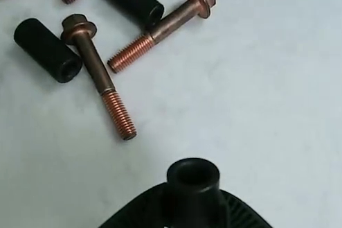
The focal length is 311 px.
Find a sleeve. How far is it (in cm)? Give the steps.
Pixel: (49, 50)
Edge pixels: (37, 61), (58, 38)
Size in the image = √((58 - 37)² + (61 - 38)²) = 31 px
Real size ≈ 1.7 cm
Depth = focal length · real size / size in the image = 311 · 1.7 / 31 = 17.1 cm
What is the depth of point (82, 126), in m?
0.173
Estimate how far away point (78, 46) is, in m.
0.172
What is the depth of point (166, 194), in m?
0.123
